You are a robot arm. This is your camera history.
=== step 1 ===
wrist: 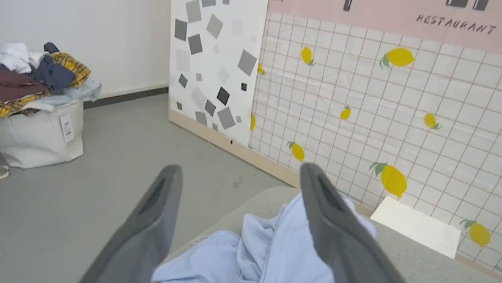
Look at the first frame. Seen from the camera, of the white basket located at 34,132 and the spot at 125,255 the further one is the white basket located at 34,132.
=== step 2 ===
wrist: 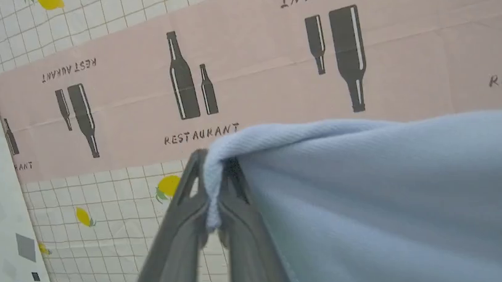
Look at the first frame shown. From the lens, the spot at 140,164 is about 1223 mm away.
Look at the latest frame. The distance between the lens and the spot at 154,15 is 602 mm.
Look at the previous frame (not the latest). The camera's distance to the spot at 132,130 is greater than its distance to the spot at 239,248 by 1132 mm.
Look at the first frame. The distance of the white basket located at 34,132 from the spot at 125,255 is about 1225 mm.
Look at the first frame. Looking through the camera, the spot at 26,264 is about 732 mm away.
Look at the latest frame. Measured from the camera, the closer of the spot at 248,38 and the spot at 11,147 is the spot at 248,38.
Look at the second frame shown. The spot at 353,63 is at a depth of 573 mm.
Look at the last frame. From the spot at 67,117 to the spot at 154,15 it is 335 mm.
